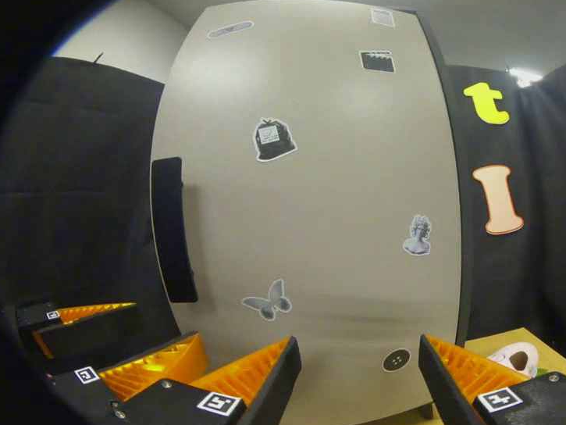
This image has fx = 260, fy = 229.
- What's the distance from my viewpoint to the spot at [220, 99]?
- 0.25 metres
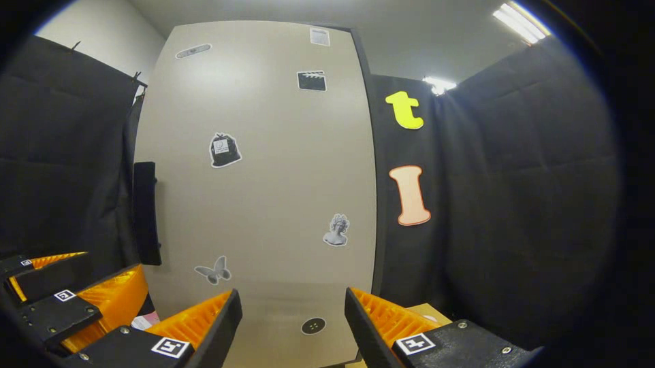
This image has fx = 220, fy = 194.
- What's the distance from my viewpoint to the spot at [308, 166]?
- 0.29 metres
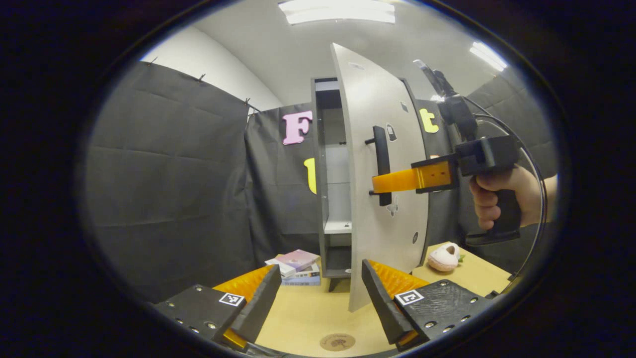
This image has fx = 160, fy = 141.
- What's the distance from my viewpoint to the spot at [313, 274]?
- 0.63 metres
